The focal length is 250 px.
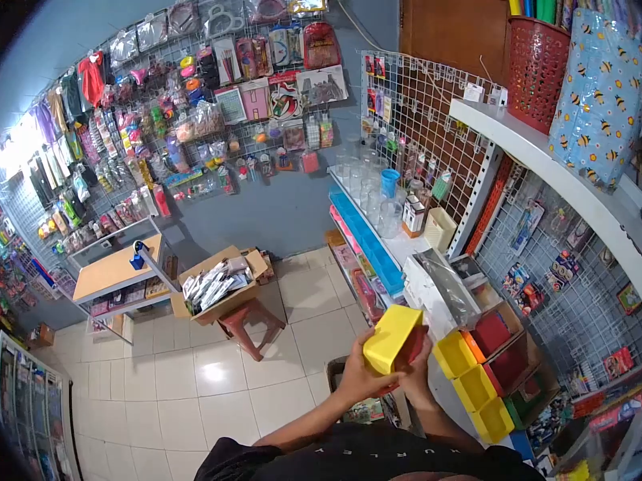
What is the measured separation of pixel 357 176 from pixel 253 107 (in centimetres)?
66.1

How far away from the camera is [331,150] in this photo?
1.471 meters

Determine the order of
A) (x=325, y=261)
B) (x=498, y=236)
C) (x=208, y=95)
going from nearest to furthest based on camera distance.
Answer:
1. (x=498, y=236)
2. (x=208, y=95)
3. (x=325, y=261)

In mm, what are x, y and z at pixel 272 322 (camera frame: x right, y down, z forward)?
(-342, 568, 1640)

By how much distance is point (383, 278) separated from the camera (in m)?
1.164

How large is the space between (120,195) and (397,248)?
1.620 metres

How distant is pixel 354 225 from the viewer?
1360mm

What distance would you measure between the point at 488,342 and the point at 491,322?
10.7 cm

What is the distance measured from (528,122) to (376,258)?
37.01 inches

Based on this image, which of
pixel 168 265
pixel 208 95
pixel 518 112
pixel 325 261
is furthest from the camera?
pixel 325 261

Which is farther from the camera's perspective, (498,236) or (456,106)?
(498,236)

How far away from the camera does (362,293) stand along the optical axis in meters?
1.480

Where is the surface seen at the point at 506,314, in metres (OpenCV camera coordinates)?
(0.777, 0.313, 0.790)

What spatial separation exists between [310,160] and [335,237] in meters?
0.652

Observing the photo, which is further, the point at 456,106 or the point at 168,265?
the point at 168,265

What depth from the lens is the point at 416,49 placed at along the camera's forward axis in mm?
882

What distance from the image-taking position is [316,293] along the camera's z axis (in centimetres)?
181.7

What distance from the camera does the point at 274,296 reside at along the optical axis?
5.955 feet

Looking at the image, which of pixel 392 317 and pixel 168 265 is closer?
pixel 392 317

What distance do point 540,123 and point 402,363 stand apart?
0.640 m

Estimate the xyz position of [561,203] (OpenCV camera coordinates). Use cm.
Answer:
(73.2, -11.9, 48.1)

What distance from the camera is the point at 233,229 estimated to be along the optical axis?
1.670m

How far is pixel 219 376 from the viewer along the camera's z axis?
1.397 metres
